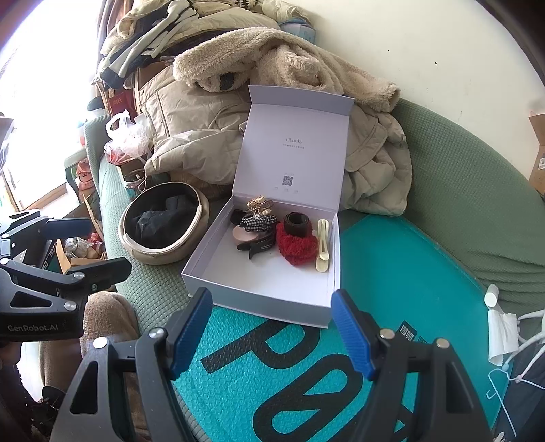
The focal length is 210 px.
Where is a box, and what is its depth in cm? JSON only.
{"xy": [292, 158], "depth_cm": 41.5}
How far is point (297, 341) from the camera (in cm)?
27.7
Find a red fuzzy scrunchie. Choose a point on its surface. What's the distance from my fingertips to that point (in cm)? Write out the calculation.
Where the fingertips would meet: at (272, 292), depth ≈ 12.9 cm
Red fuzzy scrunchie: at (298, 251), depth ≈ 35.0 cm
Forward = object depth - fingertip depth = 35.0 - 12.9 = 22.1 cm
Right of the fingertips ≈ 4.5 cm
Down from the fingertips ≈ -1.0 cm
Total distance = √(forward² + right² + down²) = √(22.1² + 4.5² + (-1.0)²) = 22.6 cm
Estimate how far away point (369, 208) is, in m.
0.503
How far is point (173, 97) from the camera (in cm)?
40.0
